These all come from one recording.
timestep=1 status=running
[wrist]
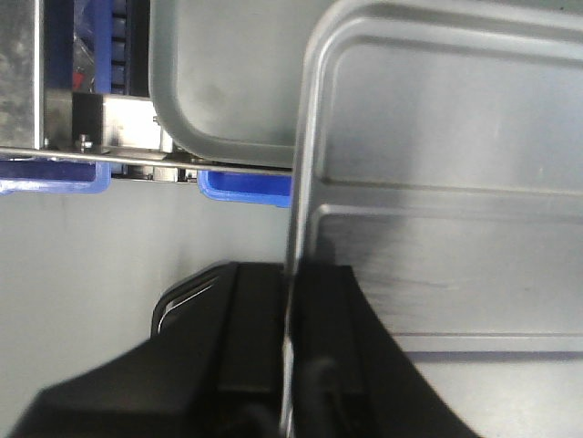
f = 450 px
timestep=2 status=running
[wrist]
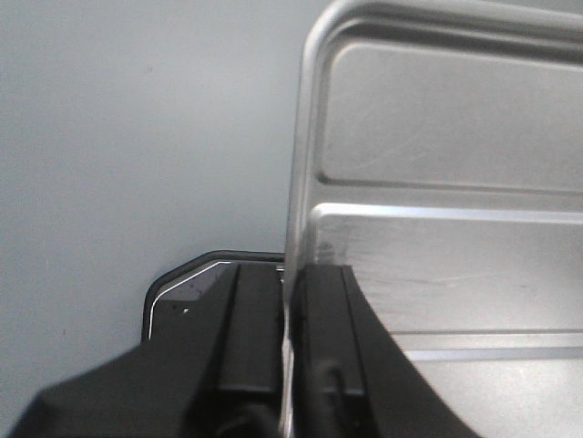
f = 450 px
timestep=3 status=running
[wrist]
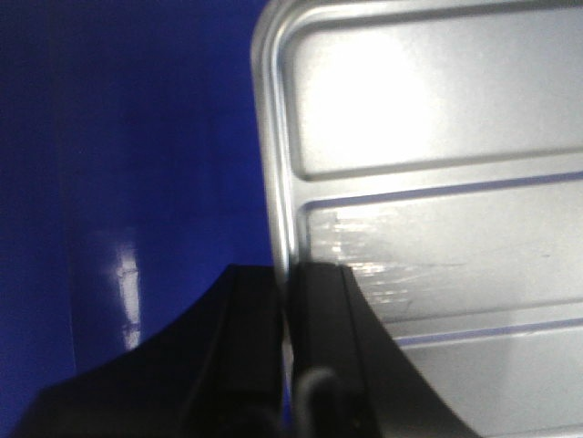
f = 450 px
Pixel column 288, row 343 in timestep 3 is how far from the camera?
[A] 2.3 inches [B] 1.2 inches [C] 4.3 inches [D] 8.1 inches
C
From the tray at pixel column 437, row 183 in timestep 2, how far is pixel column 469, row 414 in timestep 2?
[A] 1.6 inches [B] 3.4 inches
B
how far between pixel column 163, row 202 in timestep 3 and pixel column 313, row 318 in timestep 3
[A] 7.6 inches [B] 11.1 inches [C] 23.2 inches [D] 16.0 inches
A
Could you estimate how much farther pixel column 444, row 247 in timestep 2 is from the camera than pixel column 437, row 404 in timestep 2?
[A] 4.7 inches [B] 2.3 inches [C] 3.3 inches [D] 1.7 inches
C
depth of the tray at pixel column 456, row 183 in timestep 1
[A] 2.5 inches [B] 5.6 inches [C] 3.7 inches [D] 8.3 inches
B
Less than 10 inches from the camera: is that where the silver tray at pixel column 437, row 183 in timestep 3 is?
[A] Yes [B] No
A
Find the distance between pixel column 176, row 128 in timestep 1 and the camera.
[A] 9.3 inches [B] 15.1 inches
A
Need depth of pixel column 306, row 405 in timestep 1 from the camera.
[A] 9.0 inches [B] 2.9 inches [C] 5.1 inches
B
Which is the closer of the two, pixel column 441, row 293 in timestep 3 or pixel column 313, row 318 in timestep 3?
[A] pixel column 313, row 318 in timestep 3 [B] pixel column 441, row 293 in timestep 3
A
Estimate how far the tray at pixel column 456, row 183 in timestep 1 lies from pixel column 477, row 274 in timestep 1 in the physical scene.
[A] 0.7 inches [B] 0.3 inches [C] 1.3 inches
C
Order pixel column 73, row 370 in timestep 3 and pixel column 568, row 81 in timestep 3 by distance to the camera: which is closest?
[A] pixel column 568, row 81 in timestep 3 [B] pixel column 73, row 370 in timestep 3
A
